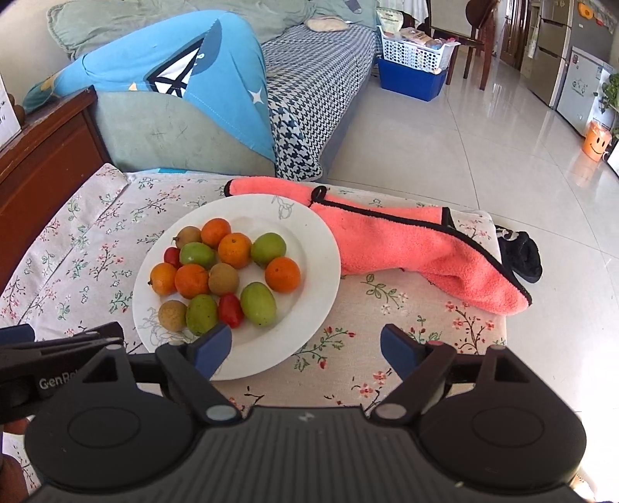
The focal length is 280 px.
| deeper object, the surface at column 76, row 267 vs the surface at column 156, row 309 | The surface at column 76, row 267. |
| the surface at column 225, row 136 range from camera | 360 mm. |
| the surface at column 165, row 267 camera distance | 251 mm. |
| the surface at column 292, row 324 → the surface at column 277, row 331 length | 13 mm. |
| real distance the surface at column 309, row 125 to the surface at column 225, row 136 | 274 mm. |
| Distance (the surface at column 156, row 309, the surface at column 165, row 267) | 42 mm. |
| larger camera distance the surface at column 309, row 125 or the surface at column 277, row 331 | The surface at column 309, row 125. |
